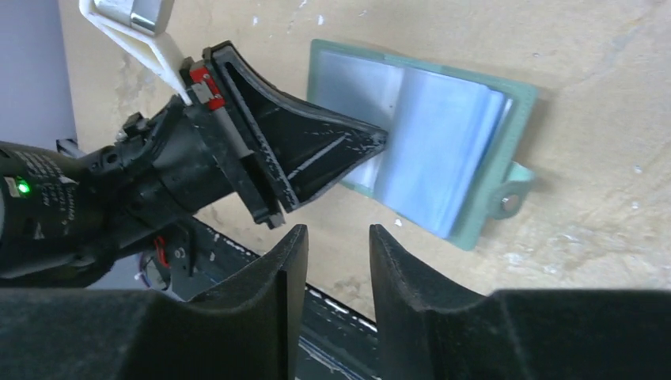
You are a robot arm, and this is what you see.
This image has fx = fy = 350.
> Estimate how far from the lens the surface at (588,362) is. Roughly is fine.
It's 3 cm away.
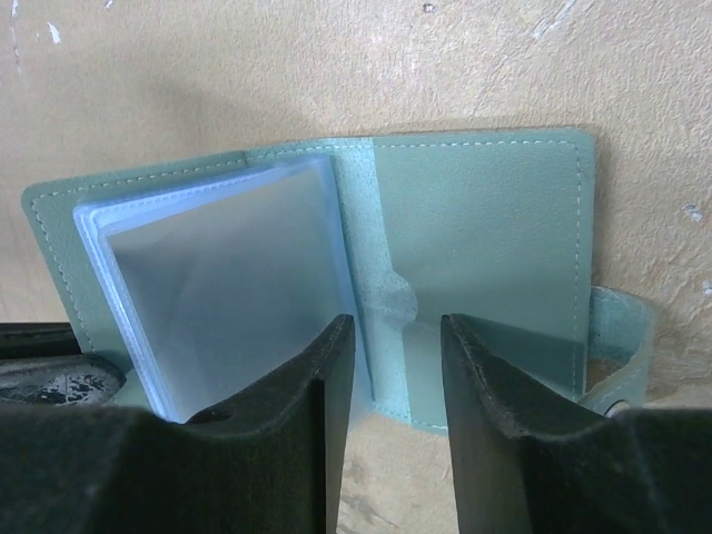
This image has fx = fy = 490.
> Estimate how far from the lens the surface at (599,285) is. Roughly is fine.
It's 12 cm away.
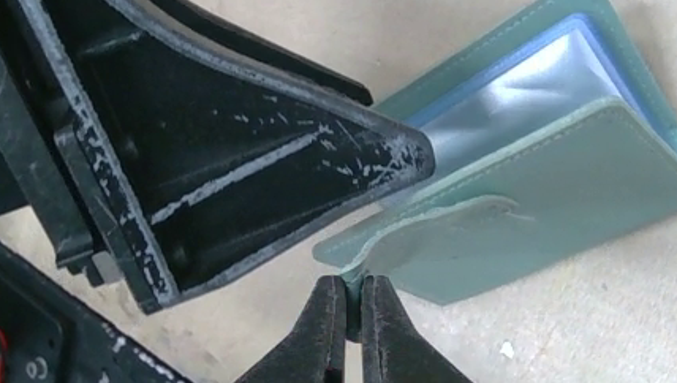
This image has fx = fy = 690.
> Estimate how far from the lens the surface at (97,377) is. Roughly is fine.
It's 40 cm away.
